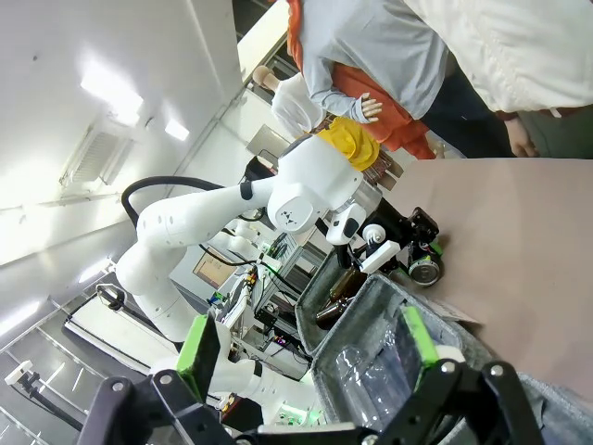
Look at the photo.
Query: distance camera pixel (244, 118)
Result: roughly 4969mm
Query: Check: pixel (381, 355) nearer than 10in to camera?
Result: no
